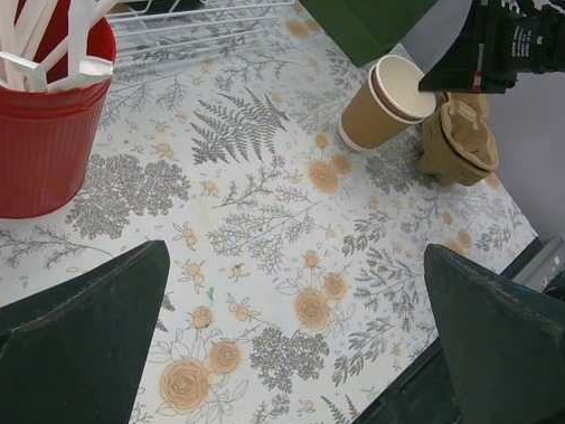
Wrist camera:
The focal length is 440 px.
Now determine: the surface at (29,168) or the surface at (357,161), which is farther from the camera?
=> the surface at (357,161)
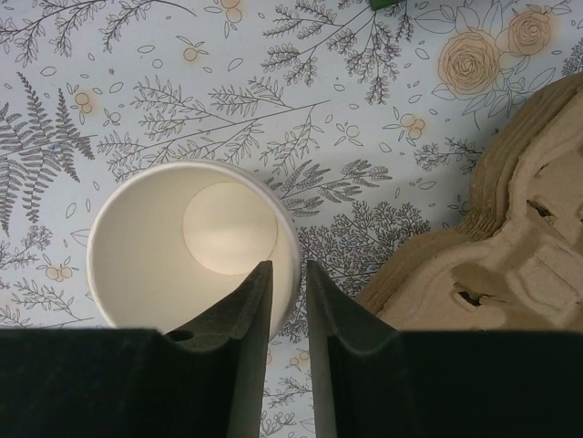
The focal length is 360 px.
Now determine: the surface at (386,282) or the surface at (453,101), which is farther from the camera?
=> the surface at (453,101)
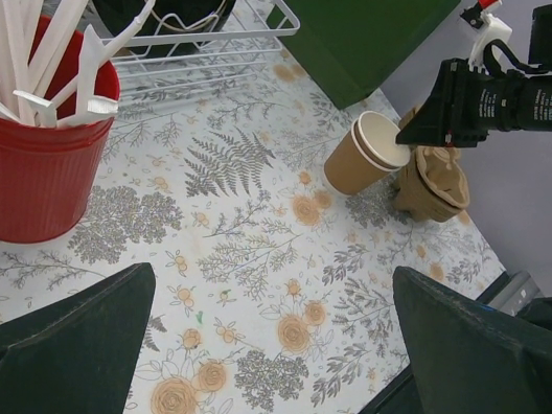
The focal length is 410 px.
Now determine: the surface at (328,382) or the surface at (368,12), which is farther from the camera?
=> the surface at (368,12)
